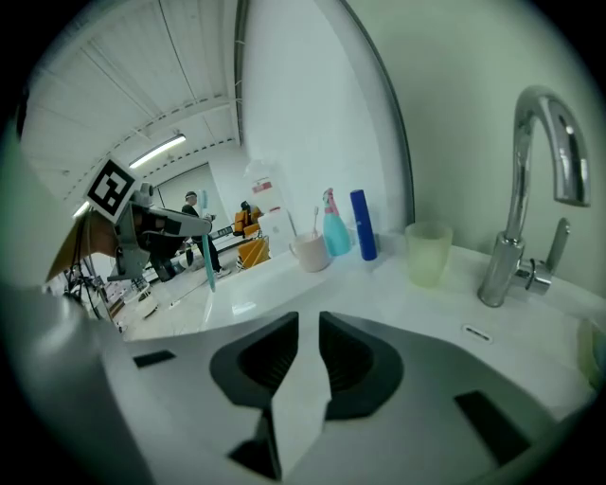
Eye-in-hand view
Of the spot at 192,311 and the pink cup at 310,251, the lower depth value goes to the pink cup at 310,251.
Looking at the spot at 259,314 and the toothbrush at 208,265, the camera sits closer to the toothbrush at 208,265.
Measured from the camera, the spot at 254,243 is 56 in away.
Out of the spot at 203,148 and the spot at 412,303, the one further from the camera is the spot at 203,148.
